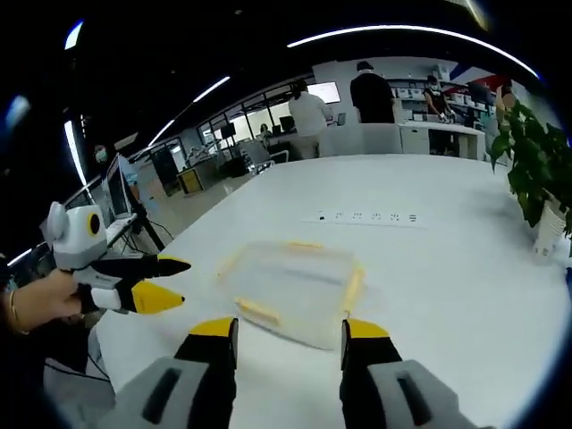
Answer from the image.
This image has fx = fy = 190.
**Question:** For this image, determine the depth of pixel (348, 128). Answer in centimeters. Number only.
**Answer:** 81.0

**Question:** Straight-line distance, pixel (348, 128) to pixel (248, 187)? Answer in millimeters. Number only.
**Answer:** 573

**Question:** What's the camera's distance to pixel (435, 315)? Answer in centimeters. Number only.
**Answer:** 16.8

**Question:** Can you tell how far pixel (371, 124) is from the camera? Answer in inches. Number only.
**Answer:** 29.4

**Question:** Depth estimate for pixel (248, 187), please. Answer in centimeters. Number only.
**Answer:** 84.5

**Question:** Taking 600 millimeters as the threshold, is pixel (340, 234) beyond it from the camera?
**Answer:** no

